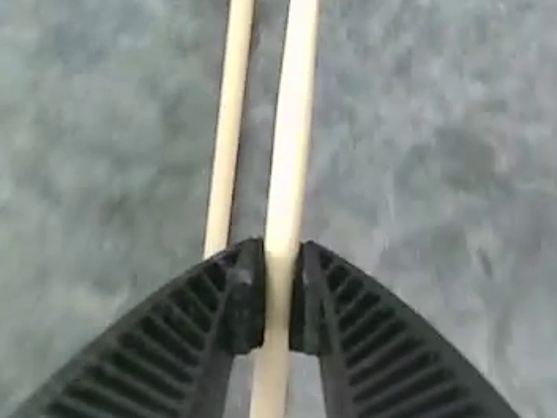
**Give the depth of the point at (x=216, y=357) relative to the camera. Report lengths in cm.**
10.9 centimetres

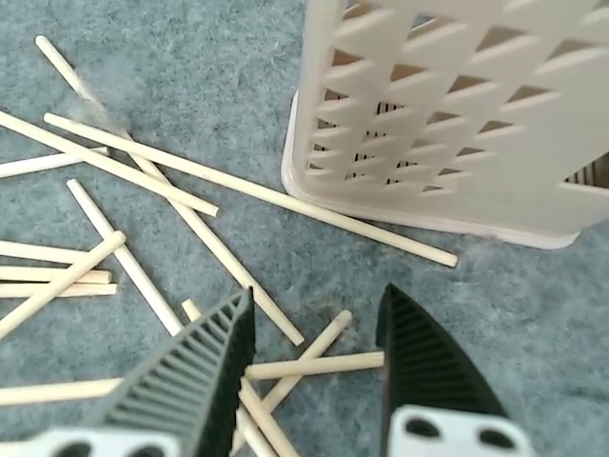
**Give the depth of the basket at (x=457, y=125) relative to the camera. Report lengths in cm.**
13.7 centimetres

